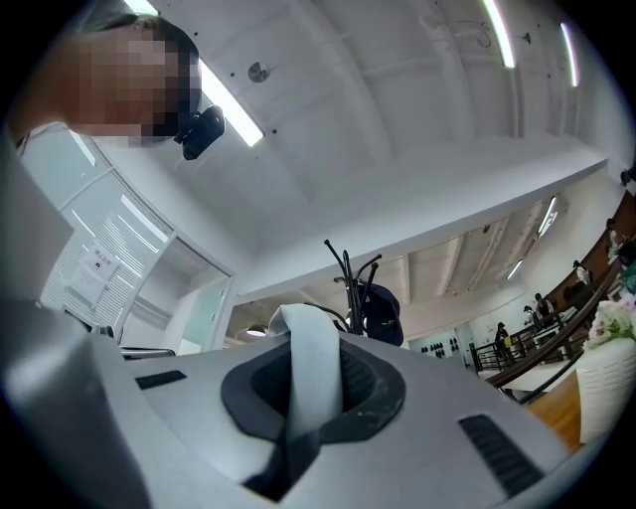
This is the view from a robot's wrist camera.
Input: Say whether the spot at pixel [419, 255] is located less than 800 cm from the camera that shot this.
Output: Yes
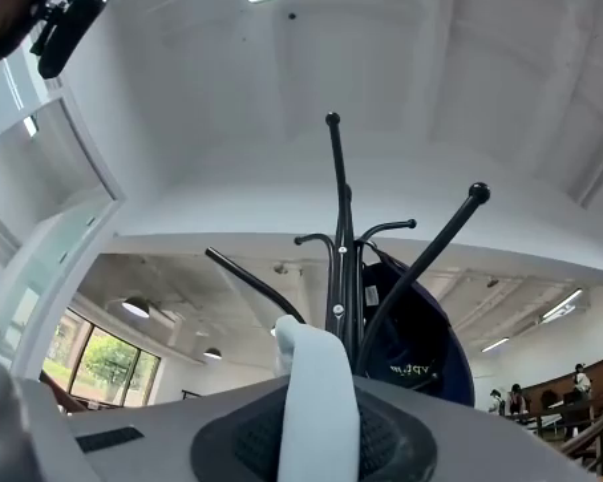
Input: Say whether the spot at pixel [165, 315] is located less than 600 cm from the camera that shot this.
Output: Yes
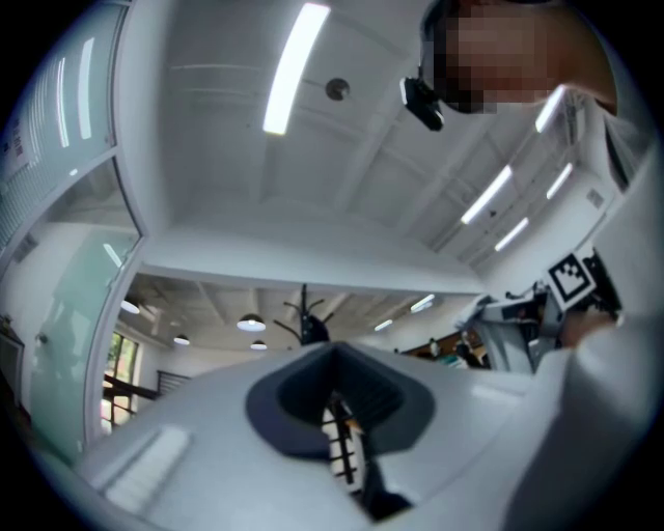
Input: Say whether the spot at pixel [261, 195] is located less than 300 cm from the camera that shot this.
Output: Yes
